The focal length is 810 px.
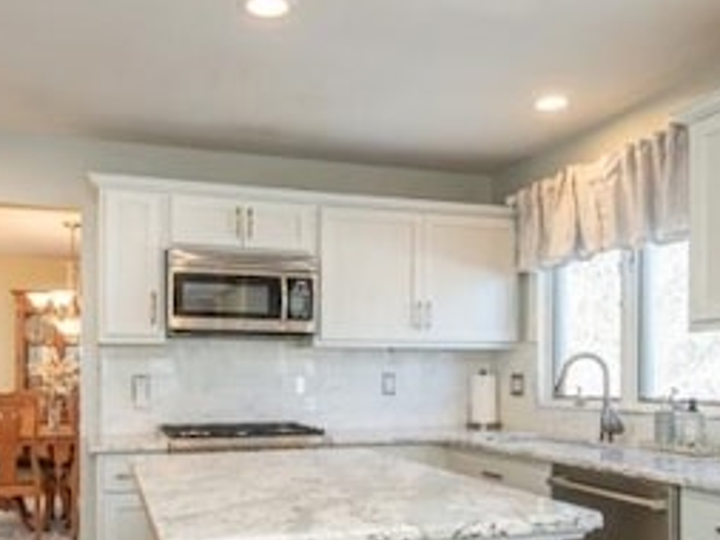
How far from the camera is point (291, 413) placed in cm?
445

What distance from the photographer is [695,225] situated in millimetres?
2958

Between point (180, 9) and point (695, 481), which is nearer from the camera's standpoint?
point (695, 481)

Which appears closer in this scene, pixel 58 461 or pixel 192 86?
pixel 192 86

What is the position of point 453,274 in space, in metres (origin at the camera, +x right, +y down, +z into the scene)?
(0.52, 0.05, 4.59)

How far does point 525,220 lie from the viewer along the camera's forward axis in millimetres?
4544

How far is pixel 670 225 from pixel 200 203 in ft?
7.19

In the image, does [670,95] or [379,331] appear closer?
[670,95]

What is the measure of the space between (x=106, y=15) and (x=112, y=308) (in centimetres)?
149

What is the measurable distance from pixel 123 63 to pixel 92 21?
377mm

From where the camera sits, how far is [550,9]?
9.56ft

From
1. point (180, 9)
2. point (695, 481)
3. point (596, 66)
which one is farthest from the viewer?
point (596, 66)

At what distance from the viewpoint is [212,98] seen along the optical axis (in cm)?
373

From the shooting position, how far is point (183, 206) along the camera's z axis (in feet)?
13.4

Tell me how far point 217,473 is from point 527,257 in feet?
8.68

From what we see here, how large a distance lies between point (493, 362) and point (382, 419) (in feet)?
2.57

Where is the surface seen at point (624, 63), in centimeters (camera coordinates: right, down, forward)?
(103, -78, 339)

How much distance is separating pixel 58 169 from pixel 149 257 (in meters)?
0.74

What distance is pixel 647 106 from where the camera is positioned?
150 inches

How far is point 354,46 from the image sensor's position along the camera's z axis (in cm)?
321

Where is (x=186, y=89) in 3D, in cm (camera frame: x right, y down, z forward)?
(-76, -75, 362)

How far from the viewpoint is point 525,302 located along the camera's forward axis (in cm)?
468

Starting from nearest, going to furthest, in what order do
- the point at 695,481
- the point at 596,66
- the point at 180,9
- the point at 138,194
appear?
the point at 695,481, the point at 180,9, the point at 596,66, the point at 138,194
